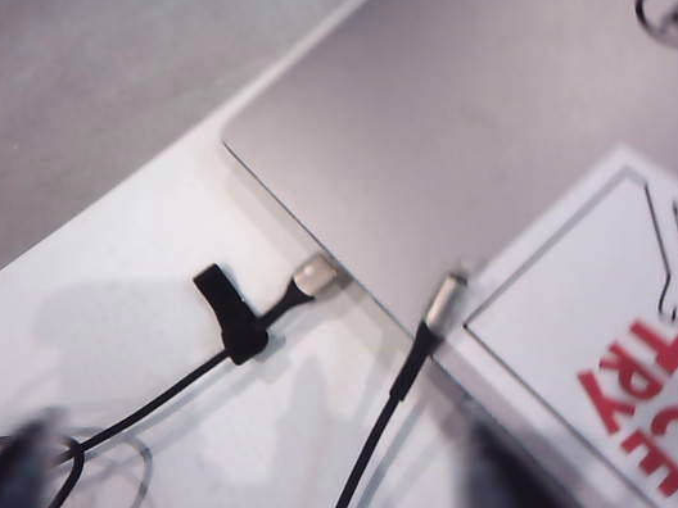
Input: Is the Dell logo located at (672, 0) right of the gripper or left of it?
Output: Right
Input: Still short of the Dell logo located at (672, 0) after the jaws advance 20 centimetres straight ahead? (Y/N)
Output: N
